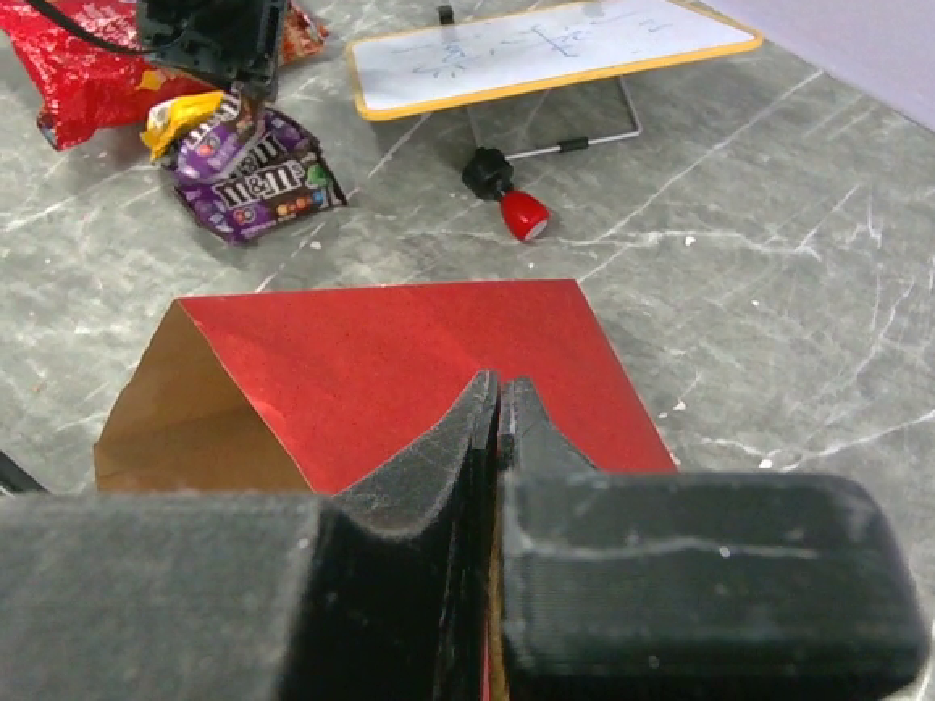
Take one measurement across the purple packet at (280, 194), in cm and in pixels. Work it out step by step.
Physical size ≈ 11.0 cm
Endpoints: (196, 215), (336, 181)
Size in the image = √((336 - 196)² + (215 - 181)²) = 144 px
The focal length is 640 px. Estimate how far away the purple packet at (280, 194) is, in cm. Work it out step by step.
Depth = focal length · physical size / size in the image = 640 · 11.0 / 144 = 48.9 cm
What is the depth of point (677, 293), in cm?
53.2
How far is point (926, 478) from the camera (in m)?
0.49
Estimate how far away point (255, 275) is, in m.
0.51
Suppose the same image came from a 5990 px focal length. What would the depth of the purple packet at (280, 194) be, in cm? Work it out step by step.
Depth = focal length · physical size / size in the image = 5990 · 11.0 / 144 = 457.6 cm
